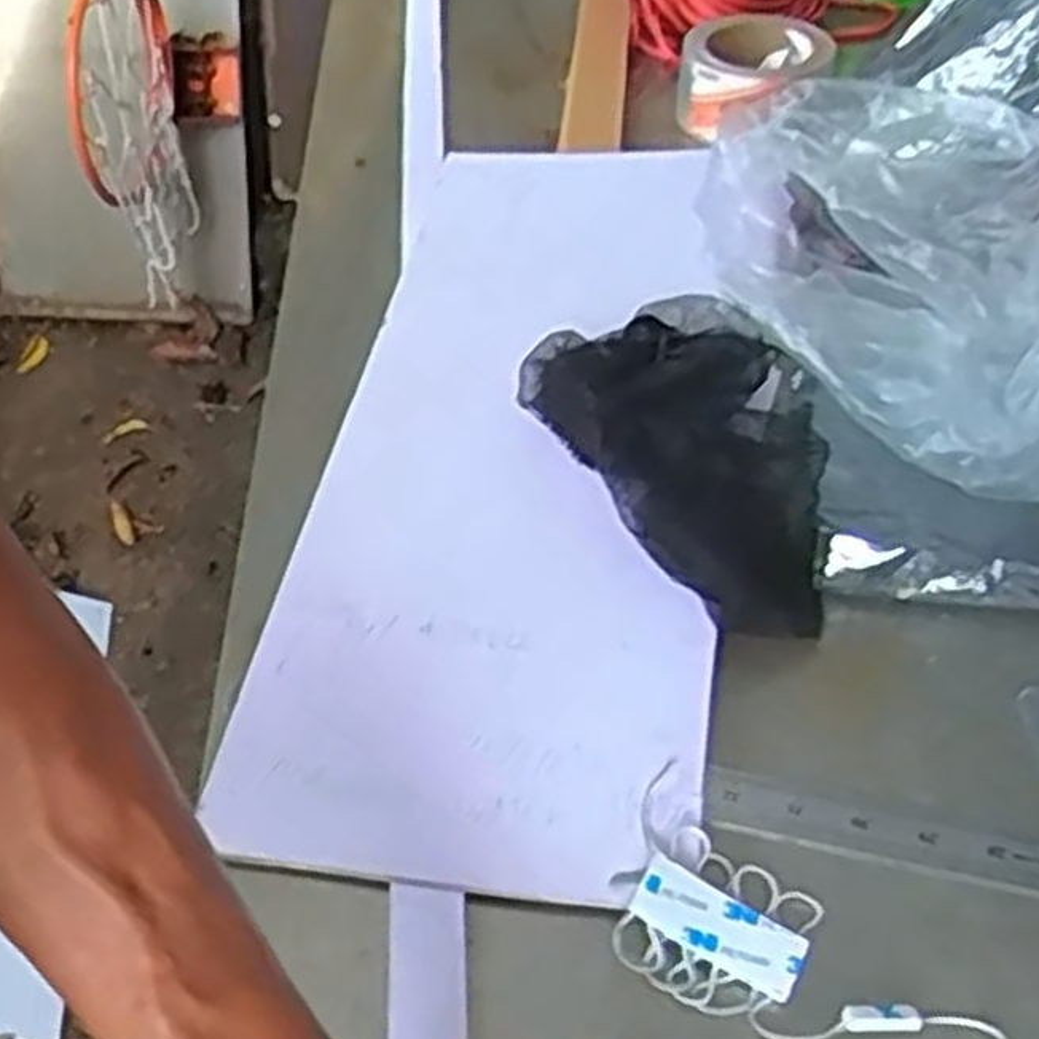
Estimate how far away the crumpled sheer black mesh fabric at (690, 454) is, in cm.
61.1
